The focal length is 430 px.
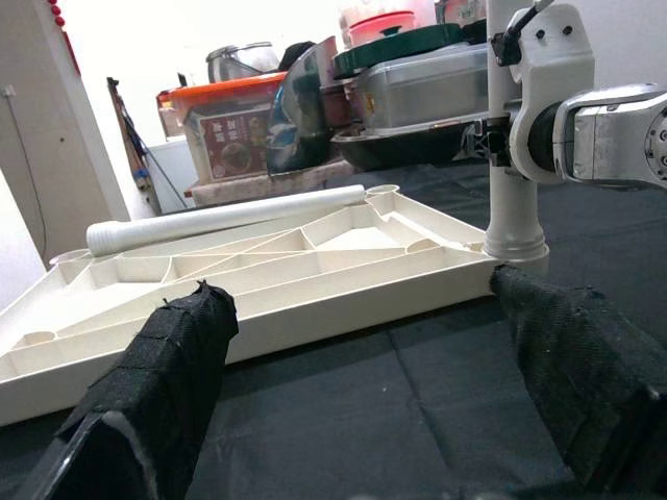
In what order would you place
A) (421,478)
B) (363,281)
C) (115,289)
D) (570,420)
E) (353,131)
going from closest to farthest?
1. (570,420)
2. (421,478)
3. (363,281)
4. (115,289)
5. (353,131)

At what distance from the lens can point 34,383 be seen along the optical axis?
234 mm

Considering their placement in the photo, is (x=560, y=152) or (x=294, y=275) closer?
(x=560, y=152)

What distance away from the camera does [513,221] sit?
312mm

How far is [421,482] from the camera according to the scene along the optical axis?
0.181 meters

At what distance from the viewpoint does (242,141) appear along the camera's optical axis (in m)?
1.195

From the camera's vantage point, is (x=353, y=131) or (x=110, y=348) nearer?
(x=110, y=348)

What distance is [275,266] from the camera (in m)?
0.360

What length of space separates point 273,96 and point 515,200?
39.32 inches

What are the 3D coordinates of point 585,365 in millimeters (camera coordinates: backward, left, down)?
(-71, -41, 19)

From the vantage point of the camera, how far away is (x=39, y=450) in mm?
236

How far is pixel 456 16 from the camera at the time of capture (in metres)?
0.999

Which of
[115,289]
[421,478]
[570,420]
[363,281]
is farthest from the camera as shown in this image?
[115,289]

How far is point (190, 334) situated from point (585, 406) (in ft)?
0.231

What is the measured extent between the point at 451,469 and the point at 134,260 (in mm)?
403

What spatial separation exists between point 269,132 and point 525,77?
1011mm

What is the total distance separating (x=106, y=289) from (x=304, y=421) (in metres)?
0.337

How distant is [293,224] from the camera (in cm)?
51.7

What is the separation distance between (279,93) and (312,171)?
0.759ft

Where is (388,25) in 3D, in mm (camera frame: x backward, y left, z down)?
(-1077, -123, -575)

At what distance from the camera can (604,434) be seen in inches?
2.66

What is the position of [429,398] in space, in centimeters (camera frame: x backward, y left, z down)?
(-22.8, -4.9, 8.0)

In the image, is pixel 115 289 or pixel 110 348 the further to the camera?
pixel 115 289
